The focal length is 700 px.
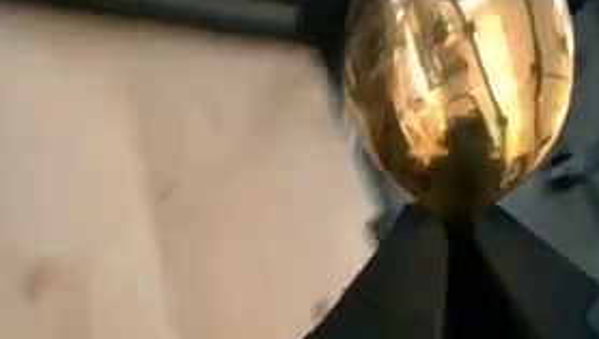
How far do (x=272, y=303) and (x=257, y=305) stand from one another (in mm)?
11

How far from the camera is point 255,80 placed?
22.88 inches

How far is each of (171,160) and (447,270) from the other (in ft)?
1.384

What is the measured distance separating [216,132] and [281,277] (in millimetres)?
121

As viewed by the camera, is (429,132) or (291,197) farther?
(291,197)

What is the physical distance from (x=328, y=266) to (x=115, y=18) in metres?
0.250

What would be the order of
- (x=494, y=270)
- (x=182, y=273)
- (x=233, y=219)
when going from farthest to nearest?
(x=233, y=219), (x=182, y=273), (x=494, y=270)

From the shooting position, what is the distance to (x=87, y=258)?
42.0 cm

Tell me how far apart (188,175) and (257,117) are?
9.0cm

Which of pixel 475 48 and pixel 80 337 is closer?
pixel 475 48

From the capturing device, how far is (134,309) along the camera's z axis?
41.5cm

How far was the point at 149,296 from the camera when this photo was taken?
423 mm

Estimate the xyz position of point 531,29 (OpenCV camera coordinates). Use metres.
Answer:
(0.034, -0.020, 0.098)

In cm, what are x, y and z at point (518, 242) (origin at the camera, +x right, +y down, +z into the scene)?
(2.8, 0.9, 8.7)

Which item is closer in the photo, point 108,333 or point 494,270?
point 494,270

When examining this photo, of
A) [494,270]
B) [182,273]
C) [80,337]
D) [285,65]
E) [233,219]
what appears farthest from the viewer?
[285,65]

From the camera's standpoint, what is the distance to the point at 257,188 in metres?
0.512

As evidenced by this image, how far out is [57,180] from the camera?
0.441 metres

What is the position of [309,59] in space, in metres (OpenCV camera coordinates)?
(0.010, -0.100, 0.634)

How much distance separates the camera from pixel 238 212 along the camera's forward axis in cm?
49.1

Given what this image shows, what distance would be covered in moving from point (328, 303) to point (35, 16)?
0.944ft

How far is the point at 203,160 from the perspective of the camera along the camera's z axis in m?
0.503

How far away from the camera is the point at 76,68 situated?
501 mm
